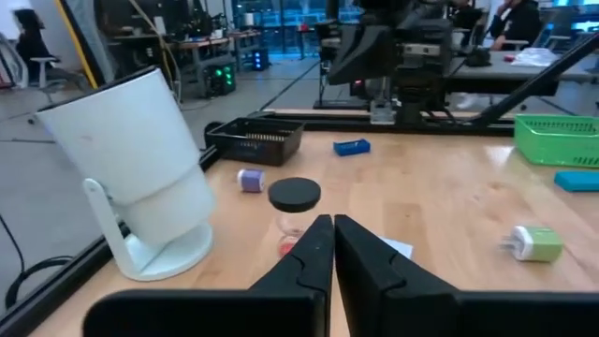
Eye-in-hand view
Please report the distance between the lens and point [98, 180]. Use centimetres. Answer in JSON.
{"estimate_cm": 25}

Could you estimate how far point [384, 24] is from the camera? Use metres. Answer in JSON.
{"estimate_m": 0.34}

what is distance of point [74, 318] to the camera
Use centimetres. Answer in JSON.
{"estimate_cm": 27}

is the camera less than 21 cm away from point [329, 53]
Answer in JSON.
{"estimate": false}

